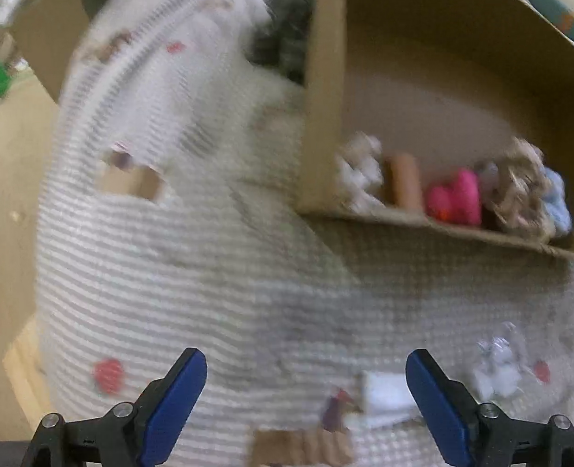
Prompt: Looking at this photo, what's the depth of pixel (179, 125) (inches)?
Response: 7.9 inches.

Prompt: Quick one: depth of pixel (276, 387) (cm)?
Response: 14.4 centimeters.

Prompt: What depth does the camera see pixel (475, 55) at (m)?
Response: 0.188 meters.

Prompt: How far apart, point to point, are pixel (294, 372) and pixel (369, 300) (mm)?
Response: 60 millimeters.

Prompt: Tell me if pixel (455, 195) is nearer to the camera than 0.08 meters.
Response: Nope.

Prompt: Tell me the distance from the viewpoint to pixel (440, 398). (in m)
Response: 0.069 meters.

